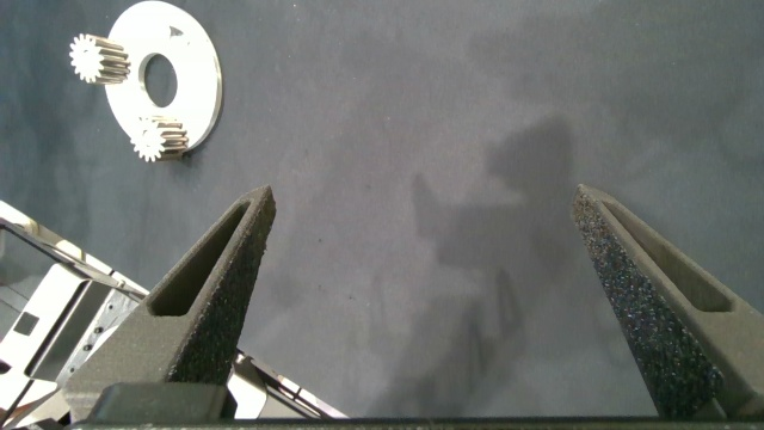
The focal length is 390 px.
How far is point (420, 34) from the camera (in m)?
0.29
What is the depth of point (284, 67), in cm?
33.0
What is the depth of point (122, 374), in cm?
6.8
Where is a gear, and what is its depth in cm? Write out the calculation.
Pixel: (99, 57)
Edge pixels: (96, 82), (102, 39)
Apparent span = √((102 - 96)² + (82 - 39)²) = 43 px
Physical span ≈ 4.0 cm
Distance = focal length × physical span / apparent span = 390 × 4.0 / 43 = 36.3 cm
